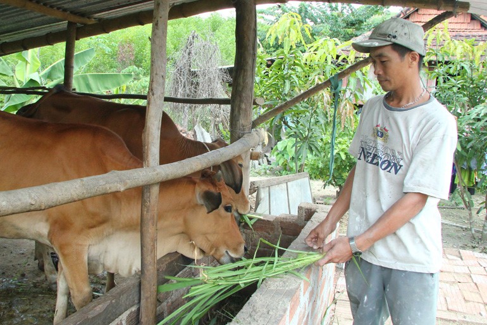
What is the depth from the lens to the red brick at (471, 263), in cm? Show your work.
Edges: (463, 263), (479, 263)
Actual size across the line of sight ~ 18.1 cm
Size in the image = 479 - 463 = 16 px
Focal length ~ 430 px
Depth = focal length * actual size / size in the image = 430 * 18.1 / 16 = 486.4 cm
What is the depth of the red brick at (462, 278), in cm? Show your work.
Edges: (452, 273), (472, 281)
Actual size across the line of sight ~ 22.8 cm
Size in the image = sqrt((472 - 452)**2 + (281 - 273)**2) = 22 px
Depth = focal length * actual size / size in the image = 430 * 22.8 / 22 = 445.6 cm
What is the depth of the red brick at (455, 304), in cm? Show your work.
Edges: (445, 297), (467, 311)
Actual size across the line of sight ~ 24.7 cm
Size in the image = sqrt((467 - 445)**2 + (311 - 297)**2) = 26 px
Depth = focal length * actual size / size in the image = 430 * 24.7 / 26 = 408.5 cm
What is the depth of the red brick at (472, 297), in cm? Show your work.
Edges: (464, 298), (486, 302)
Actual size across the line of sight ~ 21.9 cm
Size in the image = sqrt((486 - 464)**2 + (302 - 298)**2) = 22 px
Depth = focal length * actual size / size in the image = 430 * 21.9 / 22 = 428.0 cm
